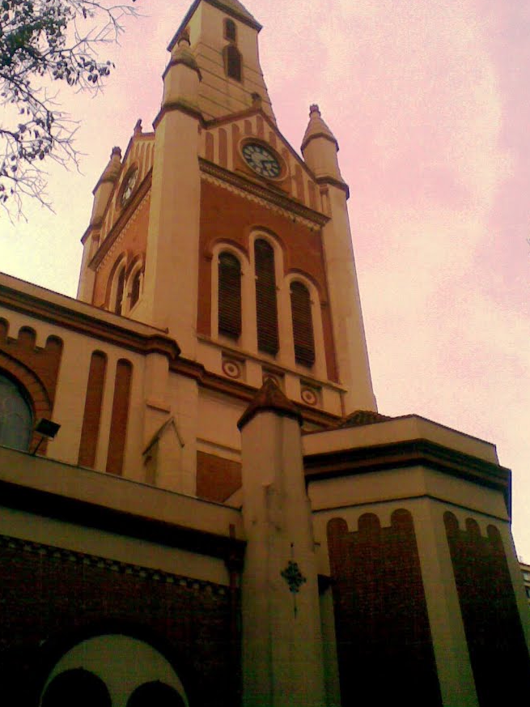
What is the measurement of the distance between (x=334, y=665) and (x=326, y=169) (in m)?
21.2

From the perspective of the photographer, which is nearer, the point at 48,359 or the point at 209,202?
the point at 48,359

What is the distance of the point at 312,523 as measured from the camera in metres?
14.5

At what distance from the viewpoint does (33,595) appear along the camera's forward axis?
440 inches

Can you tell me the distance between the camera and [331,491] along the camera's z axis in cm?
1577

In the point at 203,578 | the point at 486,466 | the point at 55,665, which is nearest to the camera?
the point at 55,665

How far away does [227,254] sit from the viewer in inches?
967

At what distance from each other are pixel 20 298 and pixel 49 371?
73.1 inches

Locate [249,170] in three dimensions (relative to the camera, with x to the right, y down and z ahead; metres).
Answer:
(-0.53, -6.31, 27.90)

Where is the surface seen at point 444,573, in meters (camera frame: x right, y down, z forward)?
(3.14, 3.85, 14.32)

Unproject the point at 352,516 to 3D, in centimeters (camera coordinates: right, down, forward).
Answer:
(164, 305, 1533)

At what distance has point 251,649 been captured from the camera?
39.9 ft

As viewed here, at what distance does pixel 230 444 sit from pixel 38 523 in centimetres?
791

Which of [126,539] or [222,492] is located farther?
[222,492]

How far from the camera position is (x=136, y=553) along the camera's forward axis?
12444mm

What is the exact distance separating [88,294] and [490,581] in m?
18.2

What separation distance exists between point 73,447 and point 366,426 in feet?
19.6

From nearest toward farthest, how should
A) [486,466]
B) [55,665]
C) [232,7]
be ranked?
[55,665] → [486,466] → [232,7]

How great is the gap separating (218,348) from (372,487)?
23.9 feet

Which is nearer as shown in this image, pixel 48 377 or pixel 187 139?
pixel 48 377

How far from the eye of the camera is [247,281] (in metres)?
24.1

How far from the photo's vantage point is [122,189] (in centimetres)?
3036

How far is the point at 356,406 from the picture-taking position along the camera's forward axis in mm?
23169
